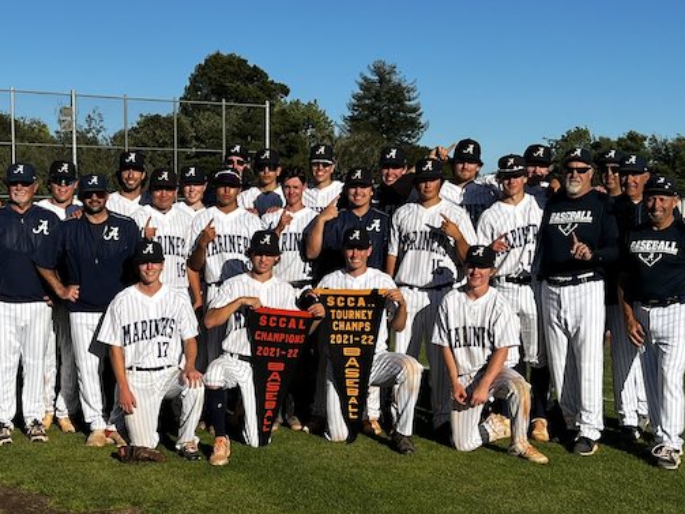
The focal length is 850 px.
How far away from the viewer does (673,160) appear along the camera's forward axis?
66794 millimetres

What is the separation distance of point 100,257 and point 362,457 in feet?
8.15

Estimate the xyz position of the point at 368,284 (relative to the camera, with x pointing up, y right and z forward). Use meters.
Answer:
(-0.21, 0.20, 6.56)

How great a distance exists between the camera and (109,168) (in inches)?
1244

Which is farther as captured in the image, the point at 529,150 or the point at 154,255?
the point at 529,150

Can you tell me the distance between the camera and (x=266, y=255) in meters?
6.43

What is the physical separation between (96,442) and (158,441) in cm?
48

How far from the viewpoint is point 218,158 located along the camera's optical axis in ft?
118

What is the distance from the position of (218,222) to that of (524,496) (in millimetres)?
3356

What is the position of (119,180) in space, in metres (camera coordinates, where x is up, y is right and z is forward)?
(0.67, -1.95, 7.43)

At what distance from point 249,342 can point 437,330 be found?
142 centimetres

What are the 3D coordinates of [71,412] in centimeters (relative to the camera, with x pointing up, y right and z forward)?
(-129, -225, 704)

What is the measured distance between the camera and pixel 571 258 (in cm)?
620

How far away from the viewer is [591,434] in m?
6.21

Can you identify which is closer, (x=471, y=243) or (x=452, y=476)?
(x=452, y=476)

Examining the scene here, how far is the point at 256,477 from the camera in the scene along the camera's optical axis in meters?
5.56

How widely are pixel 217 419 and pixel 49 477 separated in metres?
1.20

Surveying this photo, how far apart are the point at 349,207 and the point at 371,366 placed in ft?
4.43

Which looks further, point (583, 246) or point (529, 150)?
point (529, 150)

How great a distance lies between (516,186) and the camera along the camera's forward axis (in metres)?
6.63

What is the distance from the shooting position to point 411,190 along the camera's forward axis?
24.9ft
